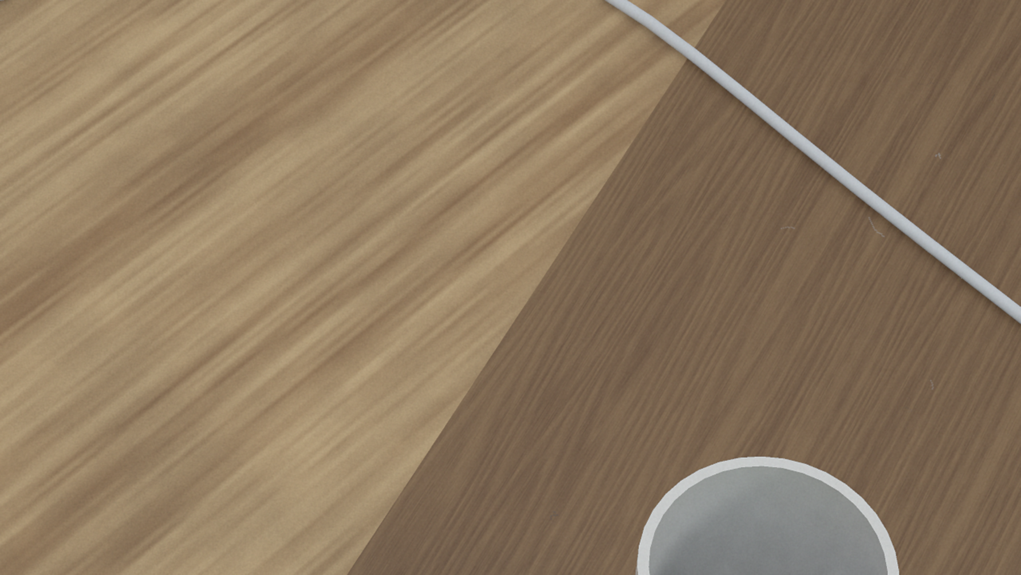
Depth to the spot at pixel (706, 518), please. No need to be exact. About 663 millimeters.
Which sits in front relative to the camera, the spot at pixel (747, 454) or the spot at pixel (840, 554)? The spot at pixel (840, 554).
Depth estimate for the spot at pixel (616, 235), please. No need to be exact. About 818 millimeters.
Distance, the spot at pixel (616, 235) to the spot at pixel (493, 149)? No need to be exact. About 57 millimeters.
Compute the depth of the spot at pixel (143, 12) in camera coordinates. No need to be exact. About 874 millimeters.
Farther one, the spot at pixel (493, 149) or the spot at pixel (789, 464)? The spot at pixel (493, 149).
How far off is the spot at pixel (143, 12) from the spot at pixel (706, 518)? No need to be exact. About 330 millimeters.
